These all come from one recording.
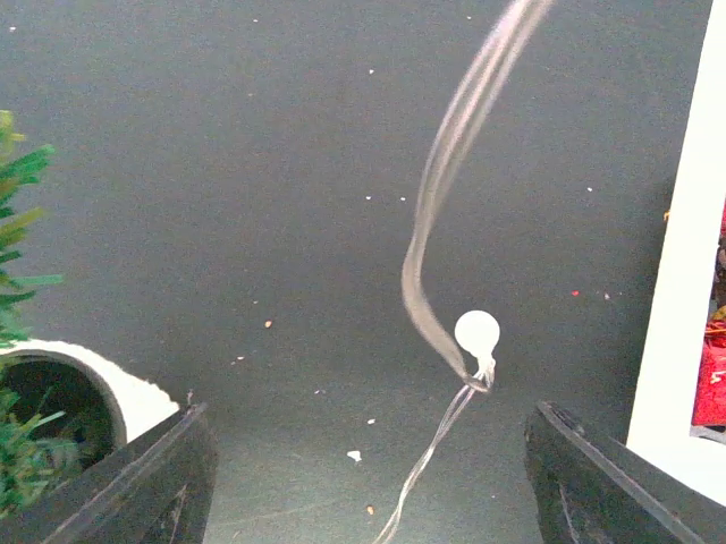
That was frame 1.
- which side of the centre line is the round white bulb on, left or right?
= right
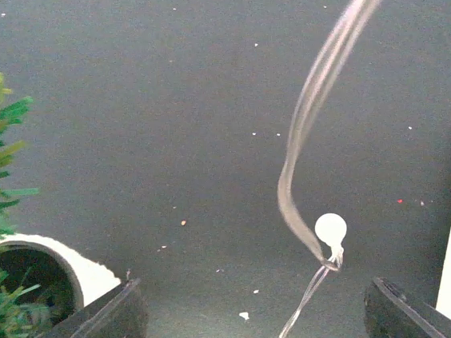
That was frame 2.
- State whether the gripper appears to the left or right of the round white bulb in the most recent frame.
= left
